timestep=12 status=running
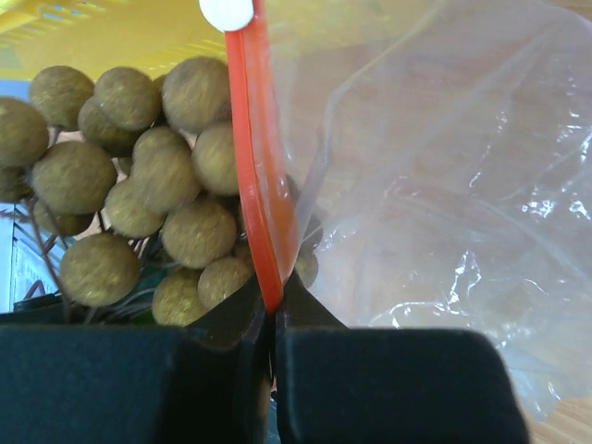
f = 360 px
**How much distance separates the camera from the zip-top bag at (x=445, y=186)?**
About 11.2 inches

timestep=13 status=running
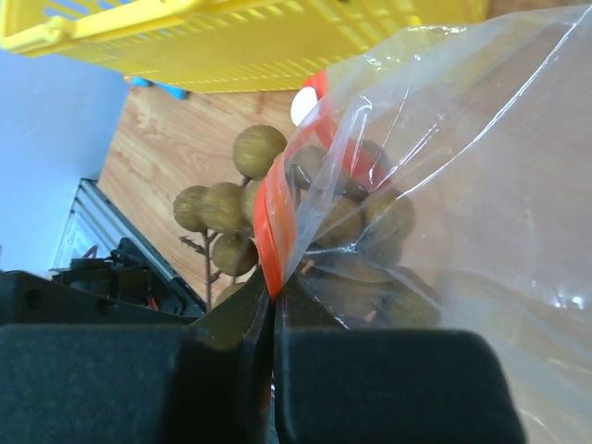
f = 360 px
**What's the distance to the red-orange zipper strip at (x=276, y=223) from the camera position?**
About 4.8 inches

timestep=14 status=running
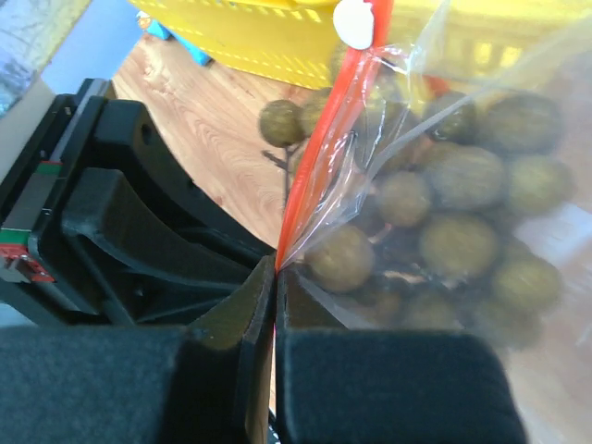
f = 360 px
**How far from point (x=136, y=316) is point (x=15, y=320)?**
About 1.6 inches

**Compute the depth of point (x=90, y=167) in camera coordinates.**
About 4.1 inches

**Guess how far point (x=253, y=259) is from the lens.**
About 6.4 inches

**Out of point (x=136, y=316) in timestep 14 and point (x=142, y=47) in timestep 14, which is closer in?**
Point (x=136, y=316) in timestep 14

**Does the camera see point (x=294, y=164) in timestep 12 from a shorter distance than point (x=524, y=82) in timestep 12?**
Nope

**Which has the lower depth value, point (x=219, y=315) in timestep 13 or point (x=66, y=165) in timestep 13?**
Point (x=219, y=315) in timestep 13

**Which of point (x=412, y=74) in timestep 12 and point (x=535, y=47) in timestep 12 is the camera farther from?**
Point (x=412, y=74) in timestep 12

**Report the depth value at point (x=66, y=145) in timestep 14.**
About 4.2 inches

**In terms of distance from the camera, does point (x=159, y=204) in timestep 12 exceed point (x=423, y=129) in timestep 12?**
Nope

